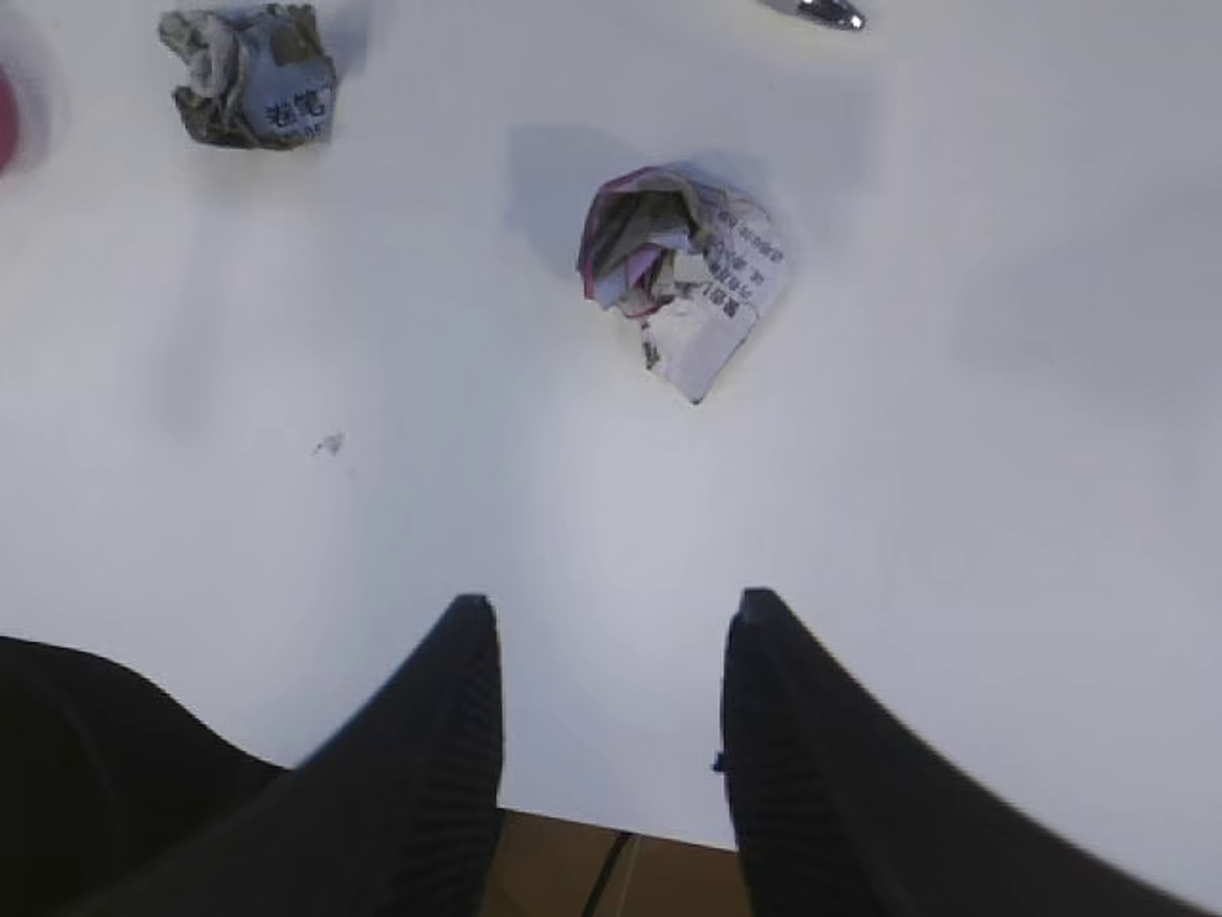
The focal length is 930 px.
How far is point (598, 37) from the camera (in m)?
0.224
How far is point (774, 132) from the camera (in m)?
0.229
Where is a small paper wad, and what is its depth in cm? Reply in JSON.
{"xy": [680, 253], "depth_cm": 20.4}
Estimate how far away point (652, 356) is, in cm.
23.4
